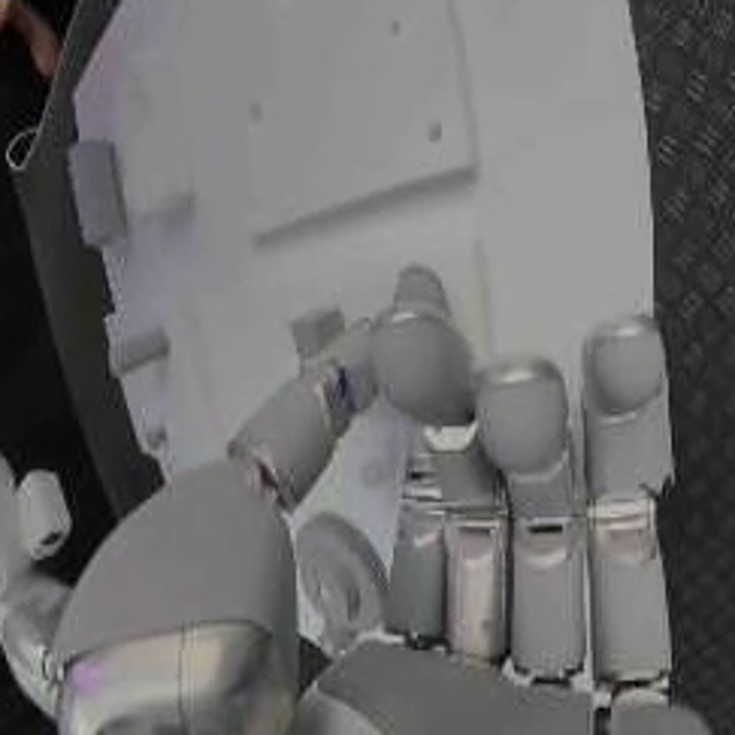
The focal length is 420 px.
Comparing how far the board at (552, 261) and the spot at pixel (276, 252) are from the camera, the farther is the spot at pixel (276, 252).
Looking at the spot at pixel (313, 633) and the spot at pixel (682, 71), the one further back is the spot at pixel (313, 633).
Relative to the camera, the spot at pixel (479, 140) sits at a depth of 12 cm.
From the lens, the spot at pixel (98, 270) is about 33 cm away.
Seen from the camera, the spot at pixel (116, 65) lies at a depth of 23 cm.
